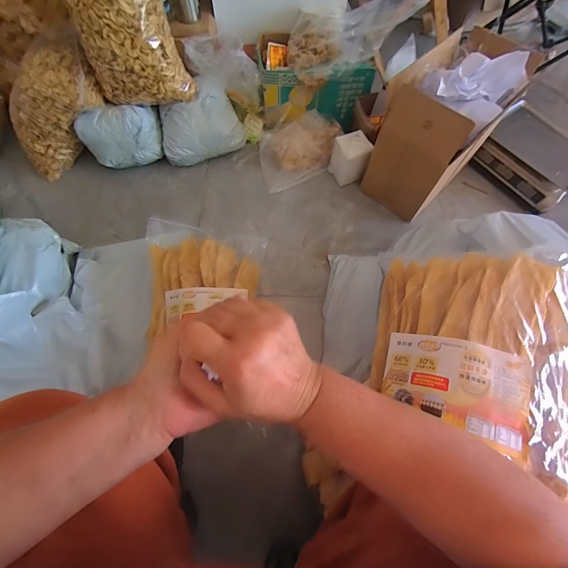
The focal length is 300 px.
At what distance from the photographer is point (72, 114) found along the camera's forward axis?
858 millimetres

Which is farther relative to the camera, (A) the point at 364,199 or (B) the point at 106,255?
(A) the point at 364,199

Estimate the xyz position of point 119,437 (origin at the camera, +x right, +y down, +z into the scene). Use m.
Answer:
(-0.122, 0.114, 0.221)

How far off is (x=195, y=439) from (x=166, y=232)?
0.543 m

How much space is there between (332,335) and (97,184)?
929 millimetres

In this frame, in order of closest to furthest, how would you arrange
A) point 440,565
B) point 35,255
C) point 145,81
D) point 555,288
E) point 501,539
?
point 501,539 → point 440,565 → point 555,288 → point 35,255 → point 145,81

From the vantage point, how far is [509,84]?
67.3 cm

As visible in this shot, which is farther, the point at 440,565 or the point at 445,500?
the point at 440,565

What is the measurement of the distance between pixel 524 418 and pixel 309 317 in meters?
0.485

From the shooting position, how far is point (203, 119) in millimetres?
909

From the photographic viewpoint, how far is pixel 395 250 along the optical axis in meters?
0.775

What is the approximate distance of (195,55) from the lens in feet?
2.879

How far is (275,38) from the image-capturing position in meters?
0.981

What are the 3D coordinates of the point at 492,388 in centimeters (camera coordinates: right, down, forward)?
(30.2, 15.1, 43.0)

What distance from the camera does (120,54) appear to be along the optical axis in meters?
0.762

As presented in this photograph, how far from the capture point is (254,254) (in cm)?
87.1

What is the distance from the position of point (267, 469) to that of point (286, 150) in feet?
3.024

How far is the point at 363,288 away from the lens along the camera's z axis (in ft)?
2.486

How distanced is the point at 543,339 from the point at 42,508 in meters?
0.636

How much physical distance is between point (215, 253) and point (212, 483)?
0.548 meters

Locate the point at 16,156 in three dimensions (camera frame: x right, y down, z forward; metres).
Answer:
(-0.942, -0.450, 1.045)

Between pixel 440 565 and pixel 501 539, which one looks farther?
pixel 440 565

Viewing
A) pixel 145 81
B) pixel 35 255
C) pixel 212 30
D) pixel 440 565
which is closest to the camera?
pixel 440 565
